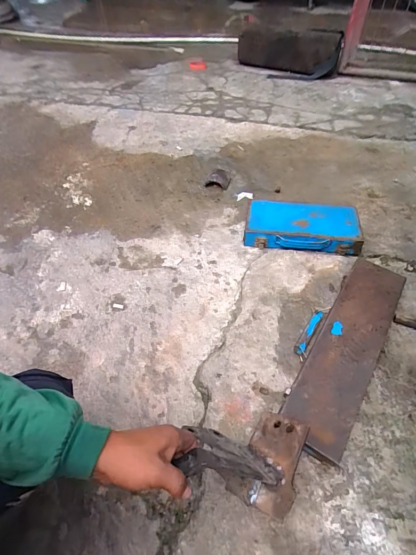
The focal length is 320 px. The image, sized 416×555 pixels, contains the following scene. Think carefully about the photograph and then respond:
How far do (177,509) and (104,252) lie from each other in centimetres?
64.2

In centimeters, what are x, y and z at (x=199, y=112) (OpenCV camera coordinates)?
(-3.7, -74.2, 146.3)

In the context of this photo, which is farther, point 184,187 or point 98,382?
point 184,187

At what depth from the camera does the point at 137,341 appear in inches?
28.94

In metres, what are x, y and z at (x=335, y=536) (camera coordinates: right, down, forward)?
(0.190, 0.387, 0.485)

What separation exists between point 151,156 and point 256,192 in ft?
1.499

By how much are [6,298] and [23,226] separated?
288 millimetres

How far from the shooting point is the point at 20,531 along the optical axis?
516 mm

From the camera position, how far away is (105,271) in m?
0.876

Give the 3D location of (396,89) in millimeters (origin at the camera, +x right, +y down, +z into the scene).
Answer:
(996, -993, 1712)

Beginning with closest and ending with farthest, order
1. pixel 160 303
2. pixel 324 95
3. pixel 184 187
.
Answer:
1. pixel 160 303
2. pixel 184 187
3. pixel 324 95

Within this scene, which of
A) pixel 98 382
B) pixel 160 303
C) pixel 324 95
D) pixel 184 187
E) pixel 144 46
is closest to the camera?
pixel 98 382

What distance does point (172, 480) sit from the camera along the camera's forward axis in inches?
14.14

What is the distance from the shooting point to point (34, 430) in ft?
1.142

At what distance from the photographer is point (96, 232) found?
0.972m

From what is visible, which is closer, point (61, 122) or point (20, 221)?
point (20, 221)

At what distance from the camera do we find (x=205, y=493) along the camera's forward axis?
53.6 centimetres

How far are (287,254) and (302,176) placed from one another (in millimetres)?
443

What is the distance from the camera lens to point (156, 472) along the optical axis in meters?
0.355

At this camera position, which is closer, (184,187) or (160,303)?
(160,303)

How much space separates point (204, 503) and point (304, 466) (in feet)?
0.580

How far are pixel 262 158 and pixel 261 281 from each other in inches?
24.87

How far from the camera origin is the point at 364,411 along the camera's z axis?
0.593 m
